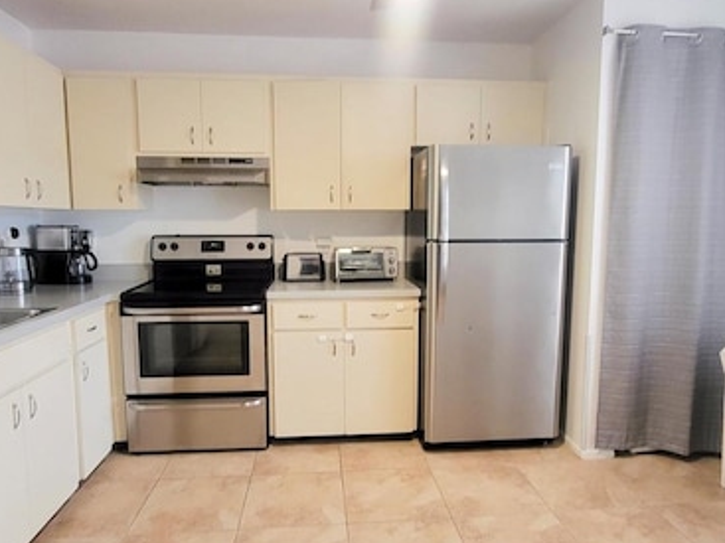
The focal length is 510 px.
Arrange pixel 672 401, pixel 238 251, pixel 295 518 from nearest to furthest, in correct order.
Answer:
pixel 295 518, pixel 672 401, pixel 238 251

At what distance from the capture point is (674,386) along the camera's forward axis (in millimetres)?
2539

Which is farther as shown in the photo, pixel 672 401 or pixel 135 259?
pixel 135 259

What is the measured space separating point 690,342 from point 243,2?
2862 millimetres

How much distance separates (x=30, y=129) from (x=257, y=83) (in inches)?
45.2

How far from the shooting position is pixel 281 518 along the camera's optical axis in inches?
85.3

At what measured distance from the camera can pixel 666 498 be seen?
7.55 feet

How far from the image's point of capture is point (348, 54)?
10.6 ft

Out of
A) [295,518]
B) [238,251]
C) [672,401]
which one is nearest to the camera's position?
[295,518]

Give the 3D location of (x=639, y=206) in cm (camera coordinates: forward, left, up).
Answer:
(246, -135, 32)

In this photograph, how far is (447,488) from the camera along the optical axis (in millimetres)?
2399

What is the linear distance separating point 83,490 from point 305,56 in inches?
106

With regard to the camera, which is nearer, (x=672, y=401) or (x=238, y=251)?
(x=672, y=401)

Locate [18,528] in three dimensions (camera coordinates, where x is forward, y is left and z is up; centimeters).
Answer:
(182, 121, -91)

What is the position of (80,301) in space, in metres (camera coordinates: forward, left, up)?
(2.36, 1.29, -0.14)

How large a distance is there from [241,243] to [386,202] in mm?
918

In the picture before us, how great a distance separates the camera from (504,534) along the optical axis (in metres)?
2.05

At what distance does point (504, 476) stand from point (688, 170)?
5.71ft

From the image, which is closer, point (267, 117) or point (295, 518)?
point (295, 518)

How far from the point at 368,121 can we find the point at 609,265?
1522 mm

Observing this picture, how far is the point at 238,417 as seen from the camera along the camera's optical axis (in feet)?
9.01

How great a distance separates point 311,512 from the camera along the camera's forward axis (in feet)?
7.25

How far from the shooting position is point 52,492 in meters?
2.06
